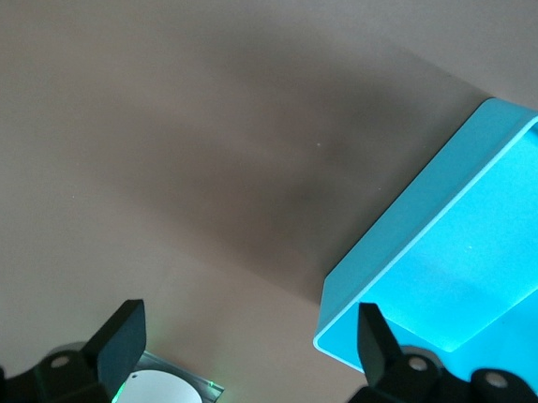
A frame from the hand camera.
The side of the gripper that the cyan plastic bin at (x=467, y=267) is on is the right.
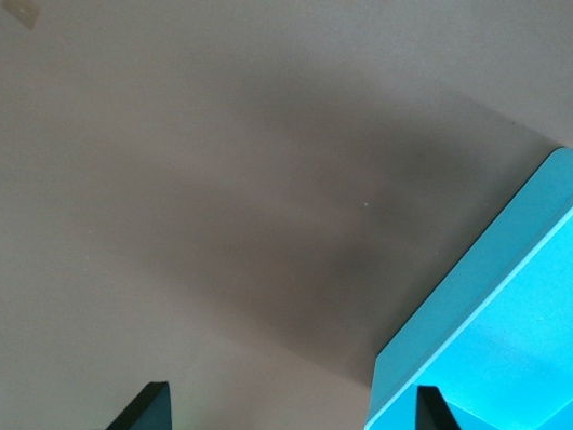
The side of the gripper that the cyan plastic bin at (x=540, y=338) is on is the right.
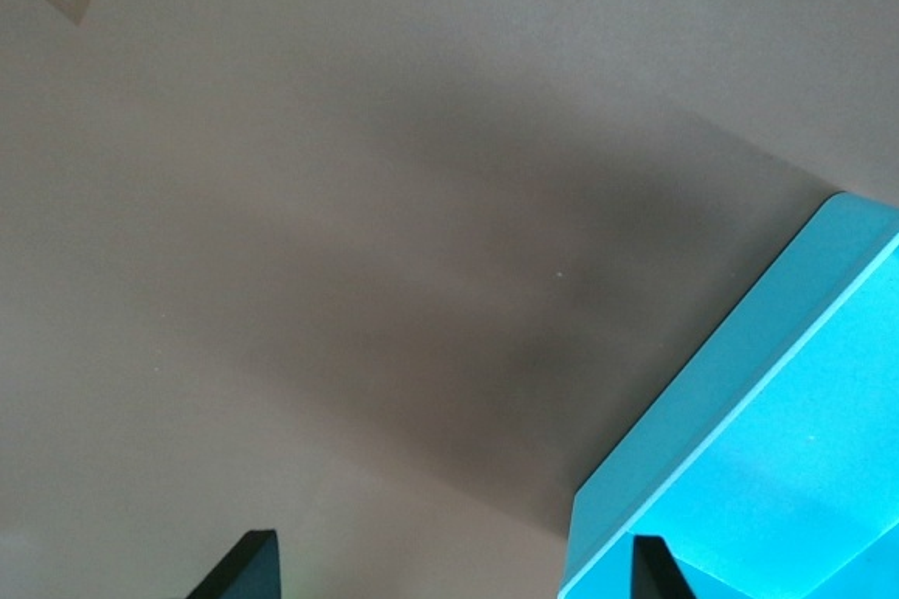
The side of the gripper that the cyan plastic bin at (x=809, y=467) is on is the right.
